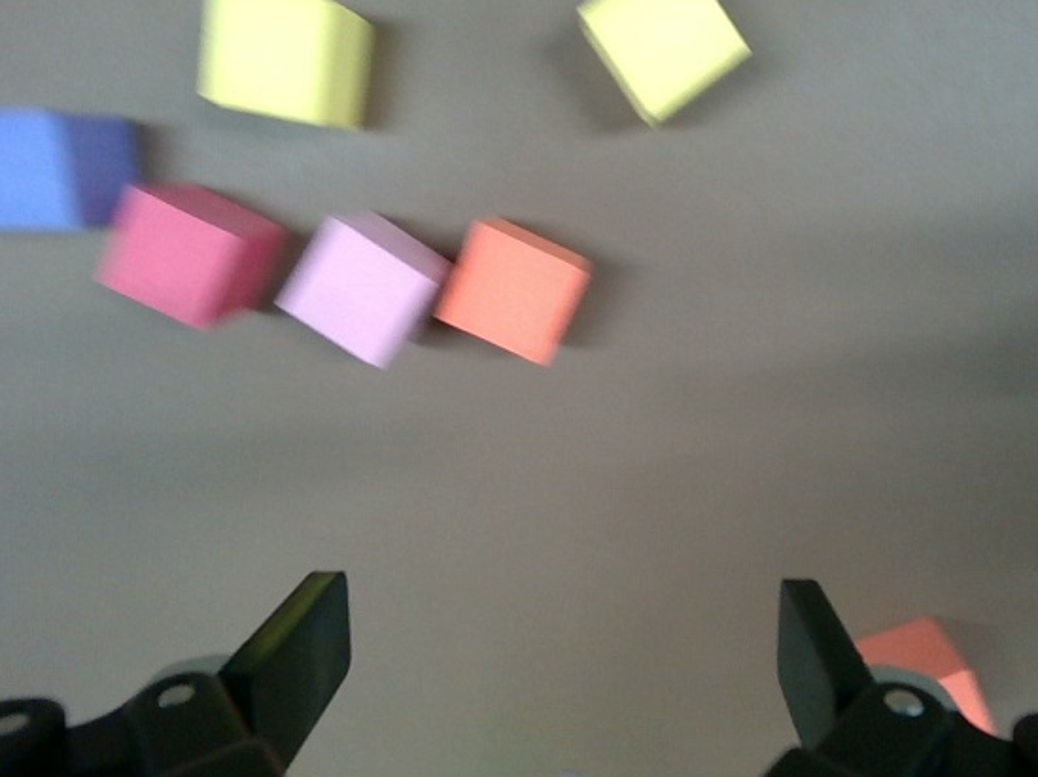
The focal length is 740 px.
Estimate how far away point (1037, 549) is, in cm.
50.4
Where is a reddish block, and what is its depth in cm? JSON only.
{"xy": [191, 254], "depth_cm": 39.9}
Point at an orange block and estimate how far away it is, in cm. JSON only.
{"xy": [515, 288], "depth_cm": 40.3}
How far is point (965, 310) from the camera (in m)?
0.468
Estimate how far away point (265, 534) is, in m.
0.500
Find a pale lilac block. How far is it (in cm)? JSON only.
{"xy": [363, 284], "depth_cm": 39.8}
